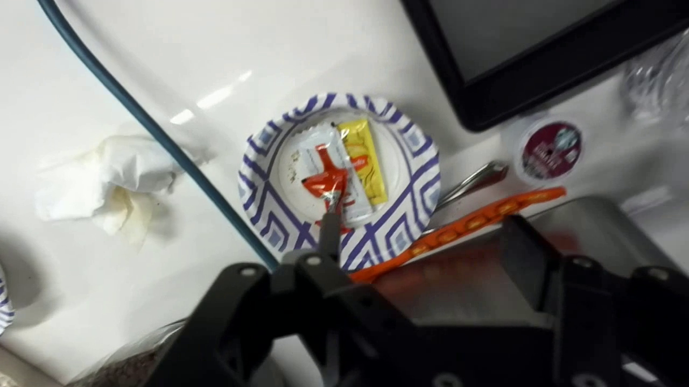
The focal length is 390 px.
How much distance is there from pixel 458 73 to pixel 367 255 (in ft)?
0.52

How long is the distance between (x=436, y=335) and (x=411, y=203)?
226 mm

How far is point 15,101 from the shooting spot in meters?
0.29

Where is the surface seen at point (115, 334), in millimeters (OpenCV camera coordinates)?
(-253, 152, 432)

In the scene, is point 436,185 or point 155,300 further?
point 155,300

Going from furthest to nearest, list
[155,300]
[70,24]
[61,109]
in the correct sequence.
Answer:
1. [155,300]
2. [61,109]
3. [70,24]

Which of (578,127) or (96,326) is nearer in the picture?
(578,127)

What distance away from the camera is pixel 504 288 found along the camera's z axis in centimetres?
30.2

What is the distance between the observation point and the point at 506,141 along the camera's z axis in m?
0.30

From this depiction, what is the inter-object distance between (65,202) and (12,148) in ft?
0.20

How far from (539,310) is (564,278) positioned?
2.9cm

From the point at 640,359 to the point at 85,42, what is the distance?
0.34 metres

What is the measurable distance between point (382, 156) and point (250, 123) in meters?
0.10

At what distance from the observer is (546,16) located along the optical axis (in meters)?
0.26

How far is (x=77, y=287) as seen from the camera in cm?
39.4

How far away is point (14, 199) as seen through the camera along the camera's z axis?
0.34 m

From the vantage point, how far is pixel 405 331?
0.09 m

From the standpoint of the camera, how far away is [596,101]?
0.29m

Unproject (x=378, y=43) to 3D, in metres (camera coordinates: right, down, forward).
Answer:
(0.021, -0.104, 0.271)

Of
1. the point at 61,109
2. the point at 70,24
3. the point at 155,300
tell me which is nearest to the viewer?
the point at 70,24

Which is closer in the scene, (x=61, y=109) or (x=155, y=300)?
(x=61, y=109)

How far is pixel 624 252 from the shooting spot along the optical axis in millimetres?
286

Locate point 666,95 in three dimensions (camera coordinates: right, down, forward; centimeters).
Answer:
(20.3, -6.4, 25.2)
